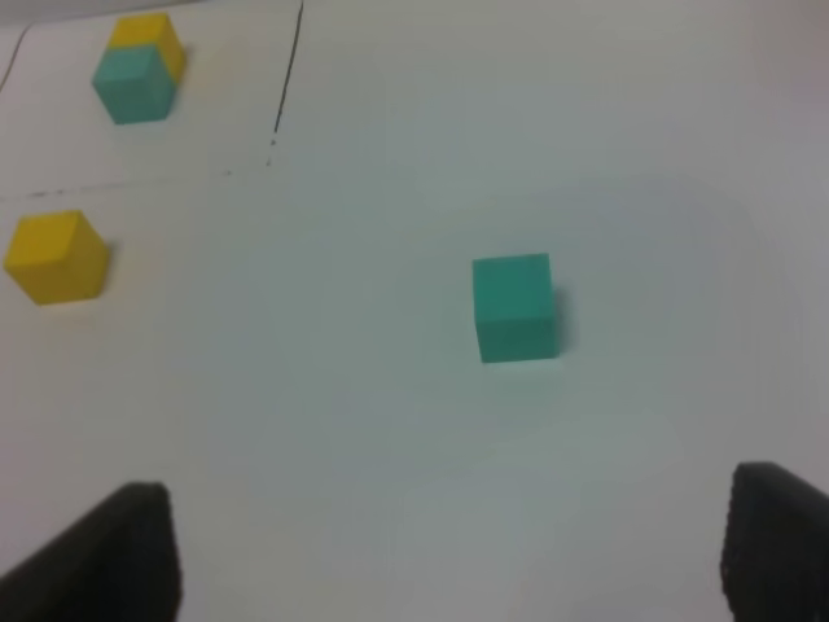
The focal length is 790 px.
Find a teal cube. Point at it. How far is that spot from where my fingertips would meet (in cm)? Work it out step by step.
Where the fingertips would meet: at (433, 508), depth ~ 12.0 cm
Teal cube: at (516, 318), depth ~ 38.8 cm
Ahead = object depth - fingertip depth = 38.8 - 12.0 = 26.8 cm
Right of the fingertips ~ 4.6 cm
Down from the fingertips ~ -2.7 cm
Distance = sqrt(ahead**2 + right**2 + down**2) = sqrt(26.8**2 + 4.6**2 + (-2.7)**2) = 27.3 cm
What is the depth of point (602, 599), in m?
0.339
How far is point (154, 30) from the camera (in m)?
0.578
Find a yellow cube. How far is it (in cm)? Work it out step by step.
Pixel: (56, 258)
Edge pixels: (51, 214), (62, 300)
Apparent size = sqrt((62 - 51)**2 + (300 - 214)**2) = 87 px
True size ~ 5.2 cm
Distance = focal length * true size / apparent size = 790 * 5.2 / 87 = 47.2 cm
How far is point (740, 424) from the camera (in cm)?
38.0
